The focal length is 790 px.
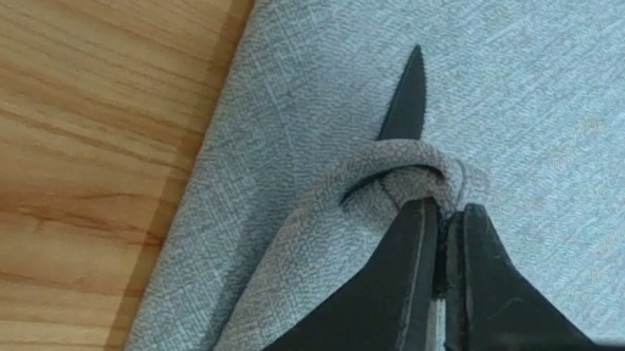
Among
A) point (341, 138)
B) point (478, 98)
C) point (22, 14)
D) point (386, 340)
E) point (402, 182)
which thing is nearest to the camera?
point (386, 340)

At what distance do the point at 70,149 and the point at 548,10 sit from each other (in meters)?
0.145

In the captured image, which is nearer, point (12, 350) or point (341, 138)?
point (12, 350)

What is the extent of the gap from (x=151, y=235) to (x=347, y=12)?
2.57 inches

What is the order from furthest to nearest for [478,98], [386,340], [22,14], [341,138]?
[478,98], [341,138], [22,14], [386,340]

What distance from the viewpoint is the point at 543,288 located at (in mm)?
265

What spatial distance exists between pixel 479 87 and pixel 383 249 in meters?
0.117

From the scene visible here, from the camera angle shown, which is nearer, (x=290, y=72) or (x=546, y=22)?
(x=290, y=72)

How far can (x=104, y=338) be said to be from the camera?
17.2cm

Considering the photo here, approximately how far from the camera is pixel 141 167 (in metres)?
0.166

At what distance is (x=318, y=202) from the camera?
18.0 cm

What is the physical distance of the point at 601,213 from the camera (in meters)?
0.276

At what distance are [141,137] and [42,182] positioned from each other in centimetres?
2.0

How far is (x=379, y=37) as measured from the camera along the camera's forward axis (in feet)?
0.624

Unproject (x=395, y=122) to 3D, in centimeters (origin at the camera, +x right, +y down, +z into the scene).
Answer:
(2.2, -1.4, 20.1)

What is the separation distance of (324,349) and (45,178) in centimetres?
9.2

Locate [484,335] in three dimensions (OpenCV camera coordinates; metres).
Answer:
(0.018, 0.017, 0.081)

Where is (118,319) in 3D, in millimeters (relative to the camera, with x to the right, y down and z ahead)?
(-39, 29, 172)

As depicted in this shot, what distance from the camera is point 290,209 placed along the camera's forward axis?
18.5 centimetres

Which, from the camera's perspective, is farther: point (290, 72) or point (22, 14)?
point (290, 72)

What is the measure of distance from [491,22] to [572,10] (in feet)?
0.132

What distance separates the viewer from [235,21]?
0.557 ft

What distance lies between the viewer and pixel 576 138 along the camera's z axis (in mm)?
254
